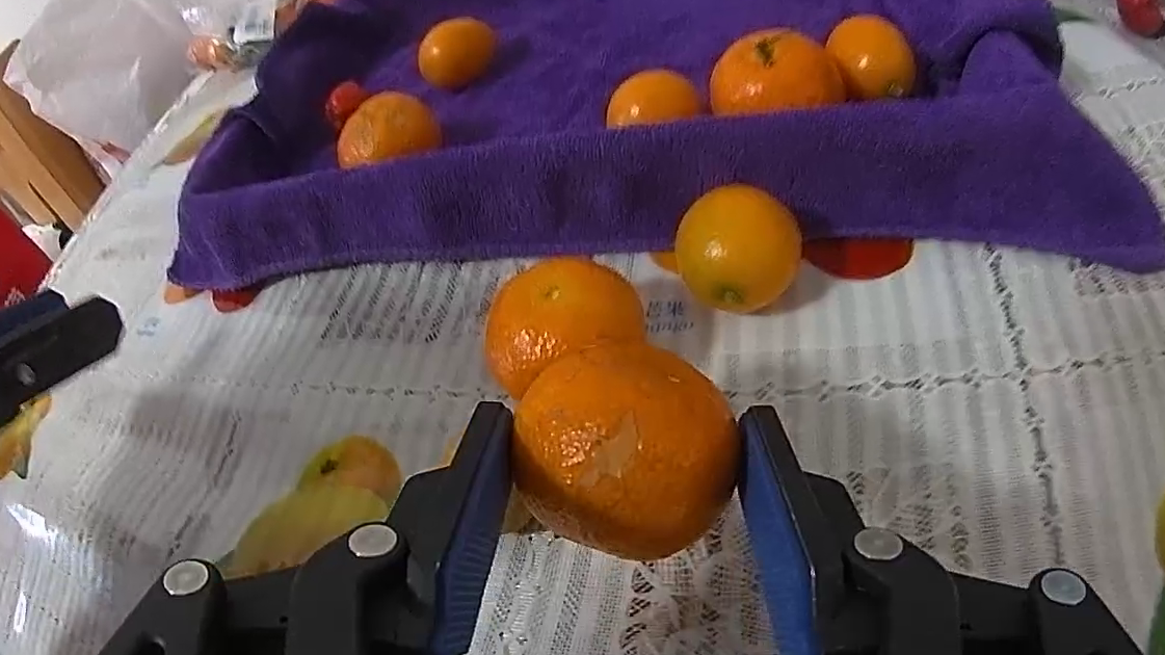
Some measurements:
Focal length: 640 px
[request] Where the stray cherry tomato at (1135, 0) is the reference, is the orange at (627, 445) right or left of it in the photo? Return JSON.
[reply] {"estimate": "left"}
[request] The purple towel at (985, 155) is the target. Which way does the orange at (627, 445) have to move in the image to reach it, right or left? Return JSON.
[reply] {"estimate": "right"}
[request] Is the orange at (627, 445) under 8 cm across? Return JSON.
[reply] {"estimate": true}
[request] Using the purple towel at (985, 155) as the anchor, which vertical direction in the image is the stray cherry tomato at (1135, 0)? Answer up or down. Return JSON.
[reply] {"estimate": "up"}
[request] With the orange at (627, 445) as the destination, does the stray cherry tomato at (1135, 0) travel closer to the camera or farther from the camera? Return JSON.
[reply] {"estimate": "closer"}
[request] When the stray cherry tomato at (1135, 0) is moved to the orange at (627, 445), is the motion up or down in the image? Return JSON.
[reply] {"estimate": "down"}
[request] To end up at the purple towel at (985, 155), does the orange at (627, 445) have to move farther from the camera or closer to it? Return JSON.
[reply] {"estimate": "farther"}
